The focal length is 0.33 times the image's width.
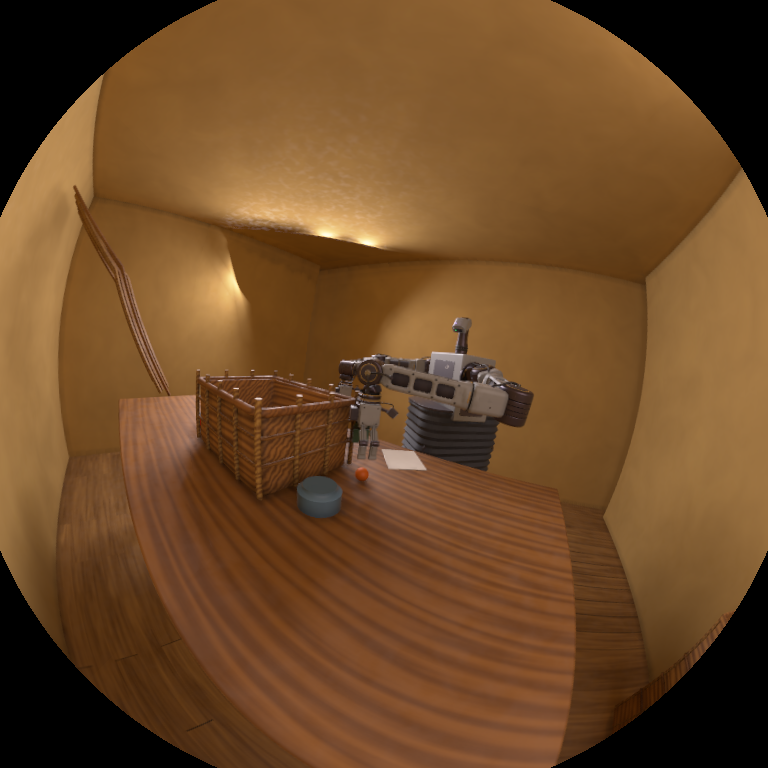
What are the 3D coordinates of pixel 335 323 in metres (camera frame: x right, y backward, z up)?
(-0.676, -3.403, 0.843)

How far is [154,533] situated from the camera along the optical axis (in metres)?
0.279

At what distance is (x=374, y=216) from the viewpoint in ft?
5.992

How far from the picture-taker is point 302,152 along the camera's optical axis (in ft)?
3.308

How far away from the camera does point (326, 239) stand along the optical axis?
238.5 centimetres

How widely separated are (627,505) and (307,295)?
4.310 m

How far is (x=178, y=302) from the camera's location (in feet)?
5.926

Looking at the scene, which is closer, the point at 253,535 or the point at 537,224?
the point at 253,535

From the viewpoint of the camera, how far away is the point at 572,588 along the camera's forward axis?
27.9cm

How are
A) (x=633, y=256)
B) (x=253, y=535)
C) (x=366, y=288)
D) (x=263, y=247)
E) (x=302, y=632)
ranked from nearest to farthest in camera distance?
(x=302, y=632) < (x=253, y=535) < (x=633, y=256) < (x=263, y=247) < (x=366, y=288)

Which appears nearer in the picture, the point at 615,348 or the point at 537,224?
the point at 537,224

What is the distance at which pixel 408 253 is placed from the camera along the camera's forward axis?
256.0cm

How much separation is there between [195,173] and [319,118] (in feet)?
3.534

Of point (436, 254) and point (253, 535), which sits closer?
point (253, 535)

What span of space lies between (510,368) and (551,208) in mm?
1533

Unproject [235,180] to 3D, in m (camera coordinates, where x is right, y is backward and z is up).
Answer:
(-1.097, -1.199, 1.503)

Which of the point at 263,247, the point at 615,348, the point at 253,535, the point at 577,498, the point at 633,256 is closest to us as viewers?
the point at 253,535

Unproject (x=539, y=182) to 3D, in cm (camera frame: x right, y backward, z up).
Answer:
(91.7, -94.5, 118.8)

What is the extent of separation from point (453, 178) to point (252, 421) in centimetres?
168.1

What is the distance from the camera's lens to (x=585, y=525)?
148.9 centimetres

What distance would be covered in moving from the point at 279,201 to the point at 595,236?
2.532m

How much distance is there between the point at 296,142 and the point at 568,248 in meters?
2.185

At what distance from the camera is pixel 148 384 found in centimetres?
167.5
